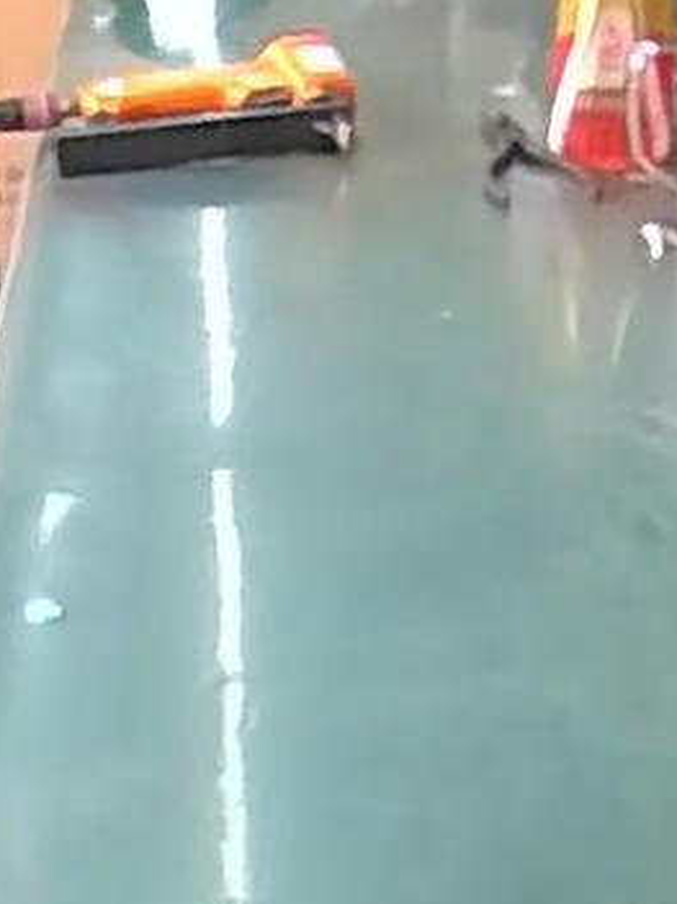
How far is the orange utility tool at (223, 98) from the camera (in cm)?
109.3
